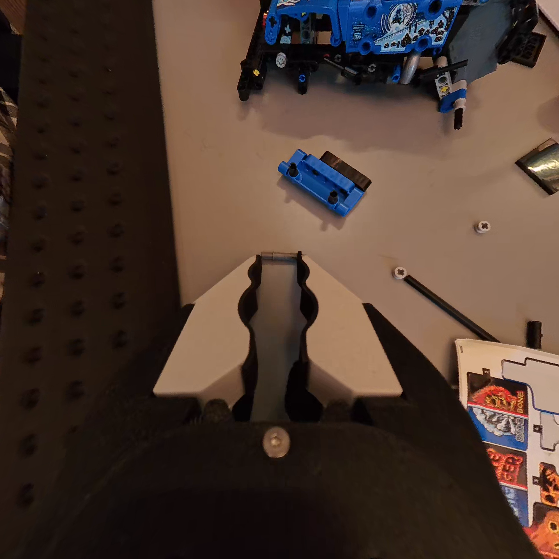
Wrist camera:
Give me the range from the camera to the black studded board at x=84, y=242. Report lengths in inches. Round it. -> About 6 inches.
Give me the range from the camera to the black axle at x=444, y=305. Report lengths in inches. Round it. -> About 6 inches.
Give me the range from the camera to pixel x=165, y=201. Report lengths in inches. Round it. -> About 6 inches.
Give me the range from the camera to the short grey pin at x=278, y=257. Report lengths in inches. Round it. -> About 6 inches.
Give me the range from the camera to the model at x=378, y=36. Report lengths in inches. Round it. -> About 5 inches.
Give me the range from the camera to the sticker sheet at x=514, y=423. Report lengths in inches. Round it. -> About 5 inches.
